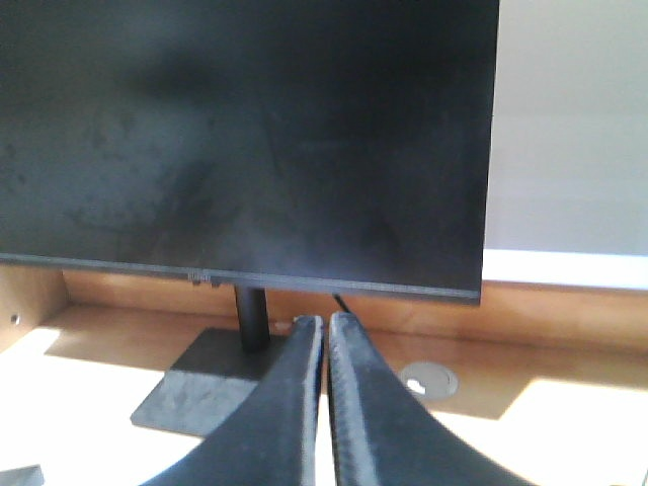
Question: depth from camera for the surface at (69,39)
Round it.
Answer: Roughly 46 centimetres

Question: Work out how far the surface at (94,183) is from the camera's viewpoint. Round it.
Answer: Roughly 51 centimetres

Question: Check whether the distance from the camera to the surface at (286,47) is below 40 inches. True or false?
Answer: True

